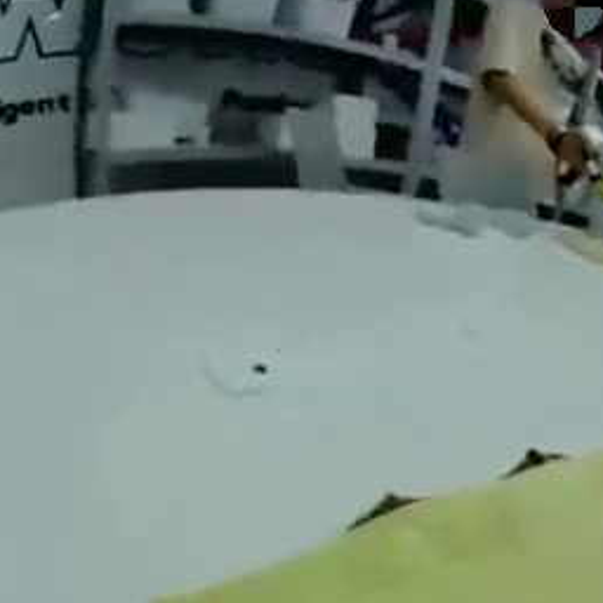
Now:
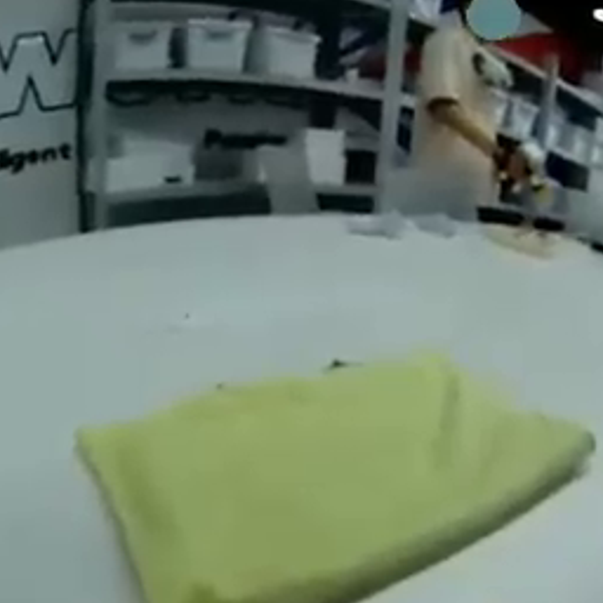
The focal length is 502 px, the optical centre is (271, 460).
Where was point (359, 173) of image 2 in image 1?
[391, 148]
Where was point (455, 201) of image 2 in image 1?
[514, 194]
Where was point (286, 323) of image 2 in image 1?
[419, 397]
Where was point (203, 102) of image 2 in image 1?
[223, 59]
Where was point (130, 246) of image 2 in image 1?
[149, 223]
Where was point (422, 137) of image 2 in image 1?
[480, 121]
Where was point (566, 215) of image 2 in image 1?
[590, 211]
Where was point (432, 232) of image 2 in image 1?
[505, 231]
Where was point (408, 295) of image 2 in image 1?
[542, 340]
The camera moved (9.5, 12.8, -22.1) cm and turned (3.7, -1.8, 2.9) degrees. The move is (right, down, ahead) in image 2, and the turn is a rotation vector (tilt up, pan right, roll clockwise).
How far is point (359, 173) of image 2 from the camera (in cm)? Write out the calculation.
Match in image 1: (391, 148)
Lens distortion: too large to triangulate
Estimated depth ~ 278.8 cm
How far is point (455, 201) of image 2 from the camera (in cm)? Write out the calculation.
Match in image 1: (514, 194)
Lens distortion: too large to triangulate
Estimated depth ~ 144.1 cm
